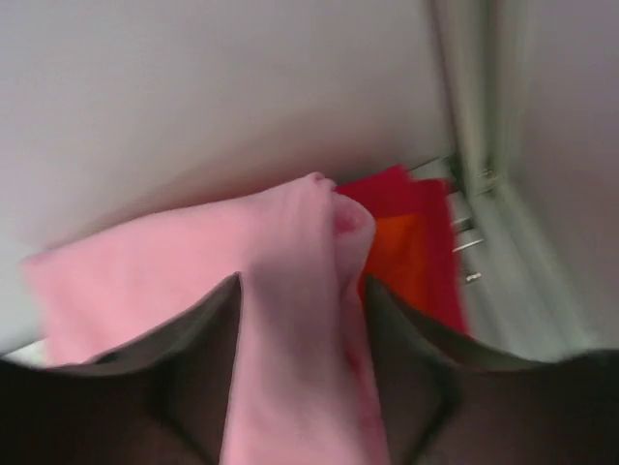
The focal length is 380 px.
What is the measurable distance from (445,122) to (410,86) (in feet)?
0.147

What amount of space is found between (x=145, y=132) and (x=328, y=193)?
3.80 inches

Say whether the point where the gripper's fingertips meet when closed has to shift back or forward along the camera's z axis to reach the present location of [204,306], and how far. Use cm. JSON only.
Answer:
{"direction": "back", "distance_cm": 3.8}

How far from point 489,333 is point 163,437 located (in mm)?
215

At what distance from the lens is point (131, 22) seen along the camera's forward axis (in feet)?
0.439

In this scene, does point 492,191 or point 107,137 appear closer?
point 107,137

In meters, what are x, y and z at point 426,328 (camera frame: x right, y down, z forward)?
(0.029, 0.023, 0.092)

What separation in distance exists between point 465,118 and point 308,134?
0.086 meters

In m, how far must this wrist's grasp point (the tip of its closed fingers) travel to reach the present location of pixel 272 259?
0.022

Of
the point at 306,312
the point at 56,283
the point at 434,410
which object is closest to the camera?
the point at 434,410

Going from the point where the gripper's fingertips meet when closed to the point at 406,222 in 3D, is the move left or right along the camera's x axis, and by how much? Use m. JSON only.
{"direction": "right", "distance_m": 0.053}

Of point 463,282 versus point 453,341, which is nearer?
point 453,341

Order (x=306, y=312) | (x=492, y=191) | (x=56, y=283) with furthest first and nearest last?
(x=492, y=191) > (x=56, y=283) > (x=306, y=312)

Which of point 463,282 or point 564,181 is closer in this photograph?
point 564,181

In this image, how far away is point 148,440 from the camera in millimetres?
65

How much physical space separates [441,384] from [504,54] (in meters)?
0.150

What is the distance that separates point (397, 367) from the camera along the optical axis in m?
0.099

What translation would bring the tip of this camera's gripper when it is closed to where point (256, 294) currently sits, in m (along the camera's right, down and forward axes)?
(-0.020, 0.006, 0.015)

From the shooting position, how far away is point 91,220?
9.45 inches

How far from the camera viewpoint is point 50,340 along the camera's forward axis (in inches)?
8.85

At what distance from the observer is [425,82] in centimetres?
20.0

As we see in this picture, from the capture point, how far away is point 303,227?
0.522ft

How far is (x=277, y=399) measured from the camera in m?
0.155

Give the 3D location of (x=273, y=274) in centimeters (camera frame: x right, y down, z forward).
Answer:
(-1.5, 1.8, 16.2)

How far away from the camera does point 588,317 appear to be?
0.215 metres

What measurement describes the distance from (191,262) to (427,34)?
0.152 meters

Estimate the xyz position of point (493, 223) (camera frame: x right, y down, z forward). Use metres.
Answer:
(0.124, -0.007, 0.251)
